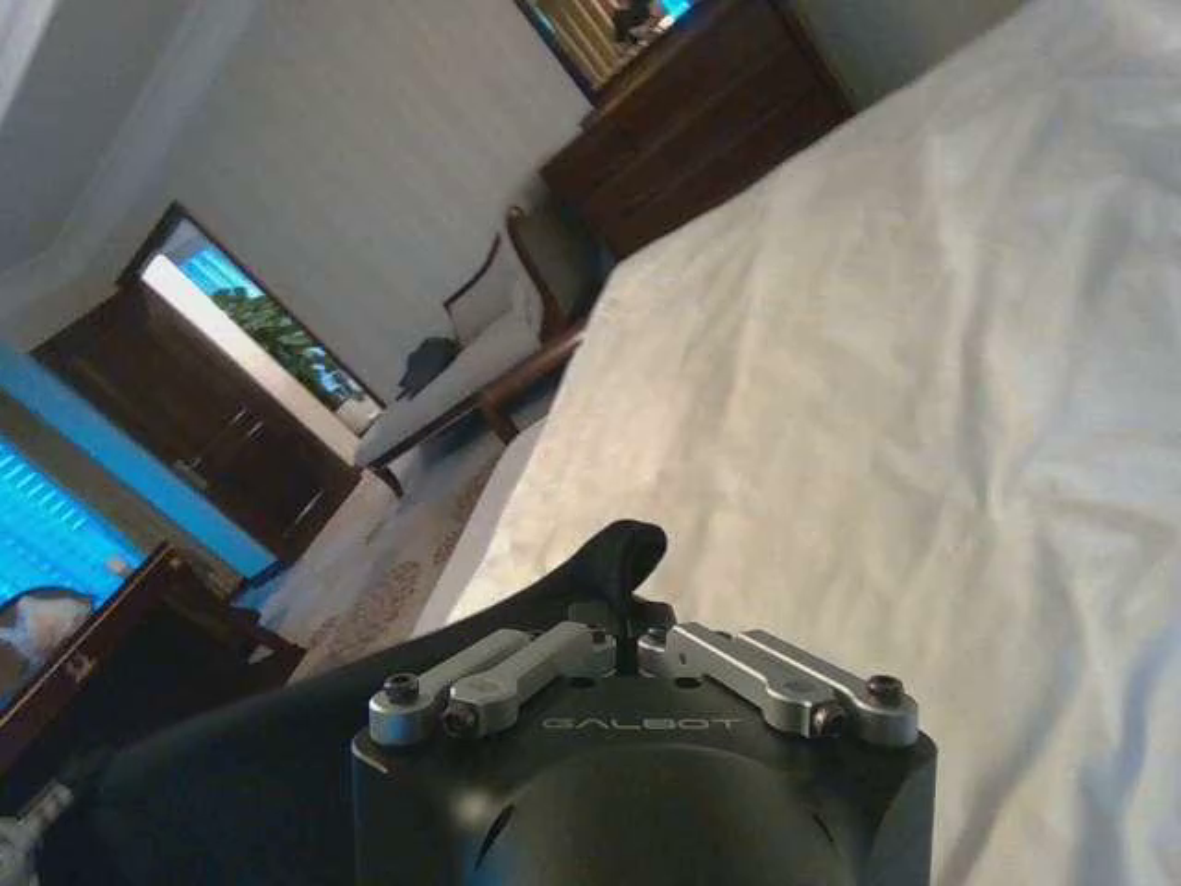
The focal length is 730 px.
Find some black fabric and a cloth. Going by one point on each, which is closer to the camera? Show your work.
Black fabric: pixel (432, 355), depth ≈ 419.0 cm
Cloth: pixel (882, 388), depth ≈ 69.9 cm
Compare the depths: 69.9 < 419.0
Answer: cloth
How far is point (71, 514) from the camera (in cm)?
432.5
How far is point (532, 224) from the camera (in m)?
3.164
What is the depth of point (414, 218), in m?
3.953
